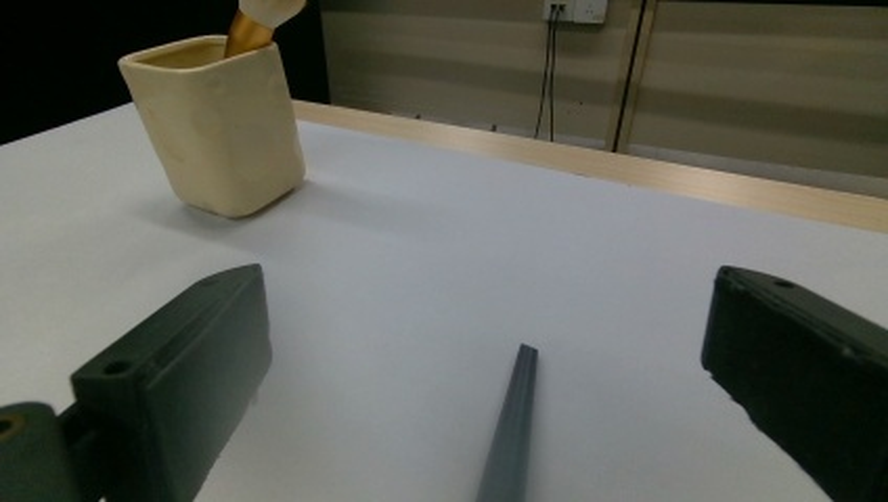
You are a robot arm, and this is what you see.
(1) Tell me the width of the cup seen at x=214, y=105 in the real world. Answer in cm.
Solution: around 9.7 cm
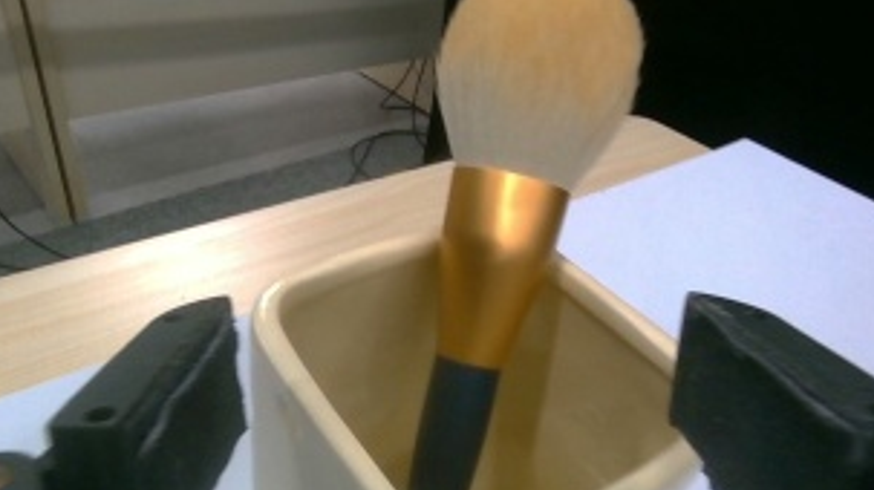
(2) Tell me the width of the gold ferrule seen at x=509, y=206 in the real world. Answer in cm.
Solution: around 2.4 cm
